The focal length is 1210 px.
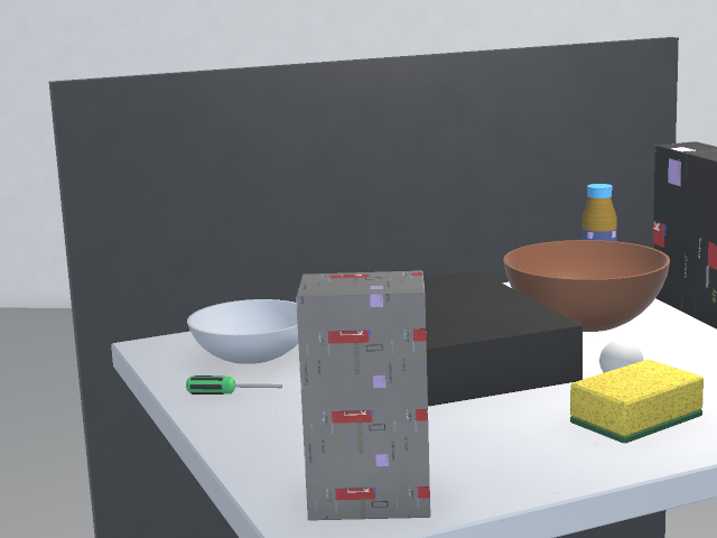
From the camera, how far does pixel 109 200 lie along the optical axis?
153.5cm

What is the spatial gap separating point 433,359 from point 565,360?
0.469ft

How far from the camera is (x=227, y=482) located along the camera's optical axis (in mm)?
1001

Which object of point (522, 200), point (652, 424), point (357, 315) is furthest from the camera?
point (522, 200)

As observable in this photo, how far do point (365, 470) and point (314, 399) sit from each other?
0.07m

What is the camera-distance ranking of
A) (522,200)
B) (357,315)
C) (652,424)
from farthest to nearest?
(522,200) > (652,424) > (357,315)

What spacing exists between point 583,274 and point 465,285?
0.626 ft

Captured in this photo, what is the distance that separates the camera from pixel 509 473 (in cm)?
99.7

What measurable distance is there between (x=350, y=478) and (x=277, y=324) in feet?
1.53

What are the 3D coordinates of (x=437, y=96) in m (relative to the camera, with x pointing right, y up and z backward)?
(0.110, 0.240, -1.685)

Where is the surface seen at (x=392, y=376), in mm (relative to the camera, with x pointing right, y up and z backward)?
(25, -79, -896)

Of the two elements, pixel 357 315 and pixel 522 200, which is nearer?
pixel 357 315

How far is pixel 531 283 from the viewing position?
132.6 cm

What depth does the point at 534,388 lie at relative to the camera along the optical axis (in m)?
1.19

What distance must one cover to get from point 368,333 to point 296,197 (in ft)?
2.51

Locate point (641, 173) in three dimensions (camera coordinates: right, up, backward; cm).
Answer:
(43.4, 14.7, -184.9)

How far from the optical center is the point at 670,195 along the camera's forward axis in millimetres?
1417

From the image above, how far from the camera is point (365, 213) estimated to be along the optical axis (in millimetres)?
1680

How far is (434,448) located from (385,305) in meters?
0.22

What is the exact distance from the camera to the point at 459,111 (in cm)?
170.4

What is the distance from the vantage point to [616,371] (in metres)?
1.11

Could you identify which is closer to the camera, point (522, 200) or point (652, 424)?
point (652, 424)
